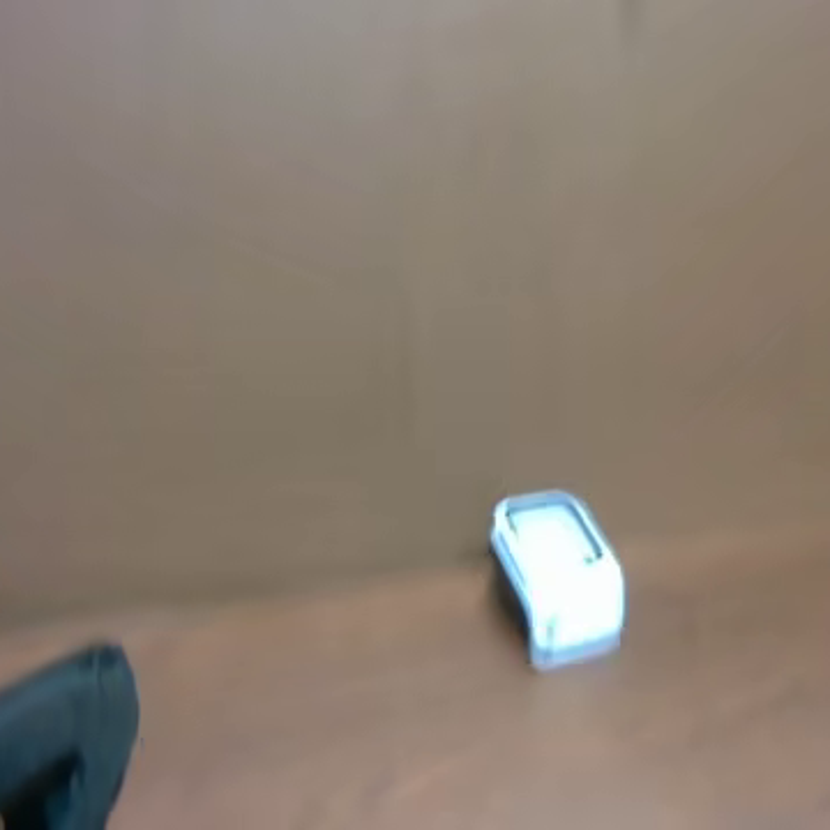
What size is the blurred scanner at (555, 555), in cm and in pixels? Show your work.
True size ≈ 15.7 cm
Opposite edges: (533, 493), (591, 658)
Size in the image = √((591 - 533)² + (658 - 493)²) = 175 px
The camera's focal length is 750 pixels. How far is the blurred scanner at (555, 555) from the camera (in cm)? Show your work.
Depth = focal length · true size / size in the image = 750 · 15.7 / 175 = 67.3 cm
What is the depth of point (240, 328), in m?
0.629
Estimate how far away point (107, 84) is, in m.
0.541
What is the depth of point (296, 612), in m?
0.687
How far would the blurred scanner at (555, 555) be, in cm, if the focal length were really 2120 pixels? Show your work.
Depth = focal length · true size / size in the image = 2120 · 15.7 / 175 = 190.2 cm
